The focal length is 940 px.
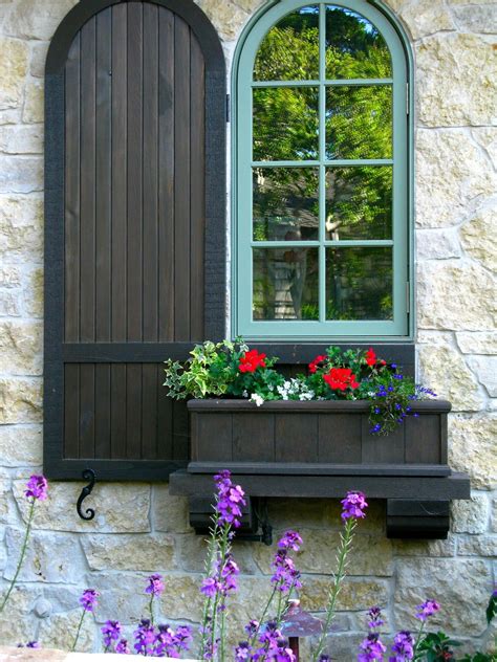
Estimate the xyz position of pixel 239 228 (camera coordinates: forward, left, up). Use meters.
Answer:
(3.82, 0.04, 0.42)

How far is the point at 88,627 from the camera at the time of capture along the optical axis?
3807mm

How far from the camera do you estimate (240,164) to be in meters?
3.82

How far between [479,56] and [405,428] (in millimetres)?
1493

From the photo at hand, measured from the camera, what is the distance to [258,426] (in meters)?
3.49

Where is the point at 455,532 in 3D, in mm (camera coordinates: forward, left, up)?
(3672, -809, -788)

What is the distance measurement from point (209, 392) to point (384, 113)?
1.33 m

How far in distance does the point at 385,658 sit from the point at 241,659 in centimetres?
144

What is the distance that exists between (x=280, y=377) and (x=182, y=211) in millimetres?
791

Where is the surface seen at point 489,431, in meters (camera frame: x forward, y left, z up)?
(3.65, -0.94, -0.39)

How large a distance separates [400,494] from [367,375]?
502mm

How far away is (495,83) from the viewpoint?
12.0ft

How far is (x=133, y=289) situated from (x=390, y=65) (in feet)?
4.49

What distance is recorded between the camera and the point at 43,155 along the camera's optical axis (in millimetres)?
3848

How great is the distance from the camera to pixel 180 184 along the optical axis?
149 inches

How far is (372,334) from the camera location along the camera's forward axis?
3.75 meters

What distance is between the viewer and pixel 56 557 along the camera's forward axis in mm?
3830

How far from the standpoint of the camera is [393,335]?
3750 millimetres
